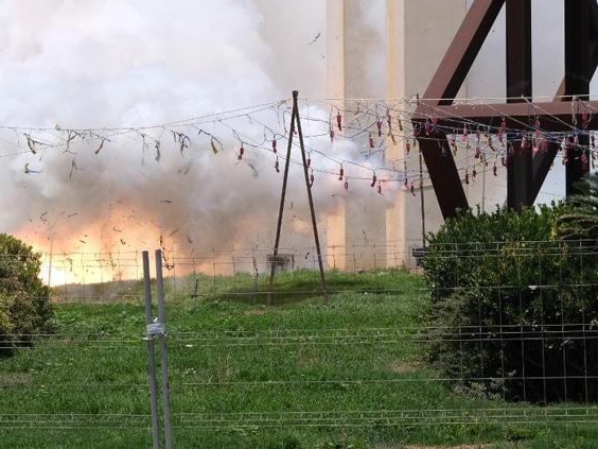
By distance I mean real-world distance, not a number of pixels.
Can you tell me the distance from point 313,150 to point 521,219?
15.1 m

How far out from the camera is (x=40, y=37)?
3680 centimetres

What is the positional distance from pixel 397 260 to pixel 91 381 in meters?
17.8

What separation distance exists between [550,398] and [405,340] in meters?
1.45

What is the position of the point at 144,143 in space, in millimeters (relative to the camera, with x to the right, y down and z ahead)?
(-2548, -1330, 30297)

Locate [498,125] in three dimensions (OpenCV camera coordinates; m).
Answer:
(1.95, -0.96, 18.00)

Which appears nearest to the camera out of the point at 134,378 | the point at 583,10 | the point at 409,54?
the point at 134,378

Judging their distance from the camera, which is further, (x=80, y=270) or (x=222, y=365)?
(x=80, y=270)

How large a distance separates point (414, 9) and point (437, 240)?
16.1 metres

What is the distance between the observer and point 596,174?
45.0 feet

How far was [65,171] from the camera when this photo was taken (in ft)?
102

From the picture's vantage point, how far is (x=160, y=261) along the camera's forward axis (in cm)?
969

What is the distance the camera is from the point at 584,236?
13.5 m

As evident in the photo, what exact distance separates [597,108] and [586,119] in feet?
0.89

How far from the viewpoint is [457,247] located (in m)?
13.6

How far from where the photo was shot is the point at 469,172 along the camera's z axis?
3075 cm

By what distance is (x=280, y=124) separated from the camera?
32.7 meters

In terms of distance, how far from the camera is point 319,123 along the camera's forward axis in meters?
32.2

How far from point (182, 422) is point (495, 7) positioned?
27.0ft

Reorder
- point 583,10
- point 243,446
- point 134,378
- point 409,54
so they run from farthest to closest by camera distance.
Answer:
point 409,54 → point 583,10 → point 134,378 → point 243,446

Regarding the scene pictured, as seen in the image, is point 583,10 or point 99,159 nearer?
point 583,10

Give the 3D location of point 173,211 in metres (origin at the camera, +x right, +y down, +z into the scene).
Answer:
(-2.18, -0.22, 31.86)

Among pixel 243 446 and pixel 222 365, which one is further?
pixel 222 365
